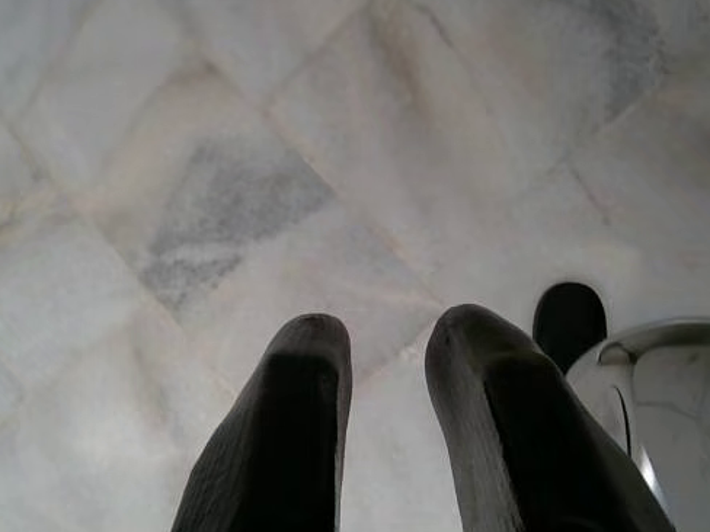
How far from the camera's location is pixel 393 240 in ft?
2.184

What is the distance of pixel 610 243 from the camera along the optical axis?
0.612 m

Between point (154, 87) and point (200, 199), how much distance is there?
15.6 centimetres

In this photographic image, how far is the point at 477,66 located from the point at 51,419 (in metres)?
0.693

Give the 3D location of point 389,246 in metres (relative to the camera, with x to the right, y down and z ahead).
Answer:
(0.038, -0.022, 0.667)

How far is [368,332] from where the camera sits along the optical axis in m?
0.669

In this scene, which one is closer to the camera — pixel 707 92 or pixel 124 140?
pixel 707 92

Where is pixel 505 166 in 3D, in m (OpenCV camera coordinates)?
(0.161, -0.106, 0.640)

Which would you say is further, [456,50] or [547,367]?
[456,50]

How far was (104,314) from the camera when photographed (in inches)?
29.64

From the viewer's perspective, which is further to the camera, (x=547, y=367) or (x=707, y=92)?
(x=707, y=92)

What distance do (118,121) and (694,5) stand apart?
664mm

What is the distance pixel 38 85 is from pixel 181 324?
388mm

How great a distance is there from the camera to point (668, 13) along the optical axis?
60.8cm

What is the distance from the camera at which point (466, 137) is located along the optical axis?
25.64 inches

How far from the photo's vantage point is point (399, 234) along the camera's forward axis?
66.4cm

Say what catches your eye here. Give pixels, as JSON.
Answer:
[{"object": "tiled floor", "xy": [101, 121]}]

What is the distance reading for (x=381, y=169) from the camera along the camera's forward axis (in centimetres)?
67.1
